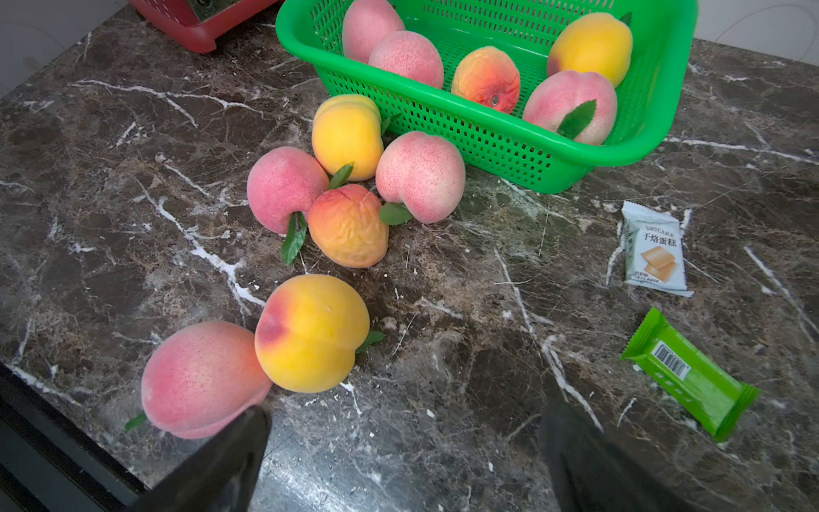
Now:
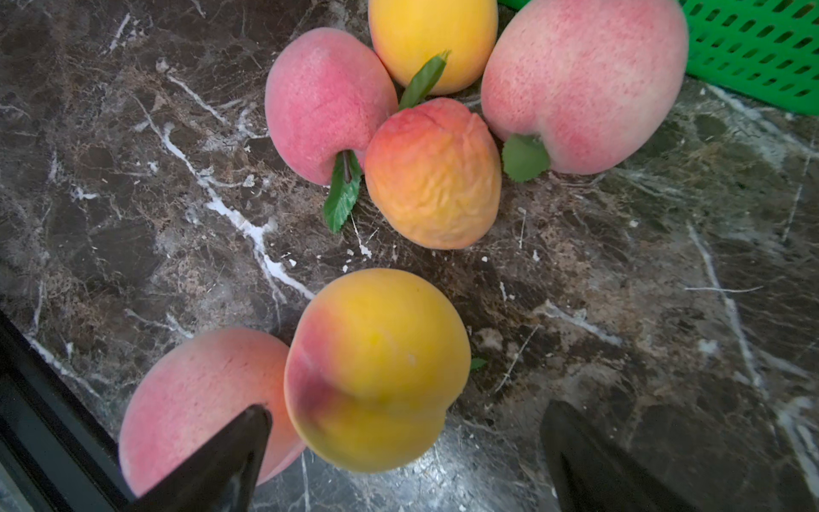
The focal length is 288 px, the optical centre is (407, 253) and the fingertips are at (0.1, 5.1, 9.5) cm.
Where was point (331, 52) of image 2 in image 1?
[289, 160]
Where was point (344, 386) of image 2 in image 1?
[294, 327]
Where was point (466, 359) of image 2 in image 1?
[365, 321]
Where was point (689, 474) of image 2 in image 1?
[501, 387]
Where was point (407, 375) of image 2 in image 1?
[332, 320]
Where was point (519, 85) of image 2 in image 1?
[387, 179]
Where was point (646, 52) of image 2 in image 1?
[437, 167]
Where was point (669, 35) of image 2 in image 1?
[447, 160]
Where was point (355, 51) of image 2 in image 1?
[303, 159]
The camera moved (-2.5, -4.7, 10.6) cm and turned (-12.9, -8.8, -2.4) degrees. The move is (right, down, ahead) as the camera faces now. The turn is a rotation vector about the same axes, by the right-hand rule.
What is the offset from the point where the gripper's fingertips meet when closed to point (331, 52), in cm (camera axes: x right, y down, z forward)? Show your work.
Same point in image 1: (289, 160)
Lens distortion: small
Without the rotation = (289, 160) rotated by (12.9, 8.8, 2.4) degrees = (334, 84)
Disparity in y = 84 - 52 = 32 px
Pixels from centre = 84 - 253 = -169 px
Depth = (focal length * move down - pixels from centre * move ahead) / disparity = (288 * (-4.7) - (-169) * 10.6) / 32 = (-1353.6 - (-1791.4)) / 32 = 437.8 / 32 = 13.7 cm
Right of the camera ~ -3.7 cm
Down from the camera ~ -8.9 cm
From the fingertips = (right, down, depth) - fingertips = (-3.7, -8.9, 13.7) - (0.1, 5.1, 9.5) = (-3.8, -14.0, 4.2) cm
Is that point where the fingertips would close? no
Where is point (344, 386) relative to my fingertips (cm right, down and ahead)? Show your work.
Same point in image 1: (294, 327)
Lens distortion: small
Without the rotation = (294, 327) rotated by (12.9, 8.8, 2.4) degrees = (344, 255)
Disparity in y = 255 - 386 = -131 px
Pixels from centre = 255 - 253 = 2 px
Depth = (focal length * move down - pixels from centre * move ahead) / disparity = (288 * (-4.7) - 2 * 10.6) / (-131) = (-1353.6 - 21.2) / (-131) = -1374.8 / (-131) = 10.5 cm
Right of the camera ~ -2.3 cm
Down from the camera ~ 4.5 cm
From the fingertips = (right, down, depth) - fingertips = (-2.3, 4.5, 10.5) - (0.1, 5.1, 9.5) = (-2.4, -0.6, 1.0) cm
Is that point where the fingertips would close? maybe
